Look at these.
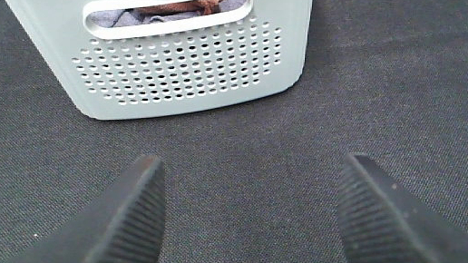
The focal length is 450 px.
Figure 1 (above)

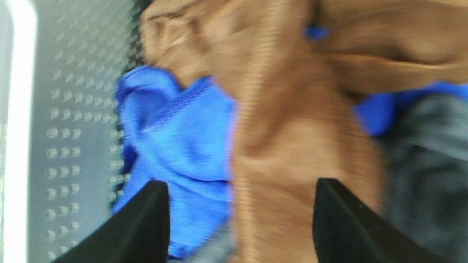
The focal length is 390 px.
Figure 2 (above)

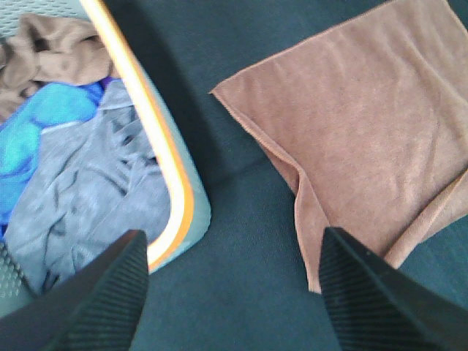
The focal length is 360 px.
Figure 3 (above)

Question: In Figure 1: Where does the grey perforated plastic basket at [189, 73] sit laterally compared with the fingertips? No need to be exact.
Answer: 2 inches left.

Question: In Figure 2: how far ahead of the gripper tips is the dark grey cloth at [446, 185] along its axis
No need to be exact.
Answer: 4 inches.

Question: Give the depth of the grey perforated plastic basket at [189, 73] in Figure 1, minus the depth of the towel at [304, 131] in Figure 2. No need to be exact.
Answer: 7 inches.

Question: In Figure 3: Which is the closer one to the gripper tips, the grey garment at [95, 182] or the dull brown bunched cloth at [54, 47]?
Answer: The grey garment.

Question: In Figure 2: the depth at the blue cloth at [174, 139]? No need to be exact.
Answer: 10 inches.

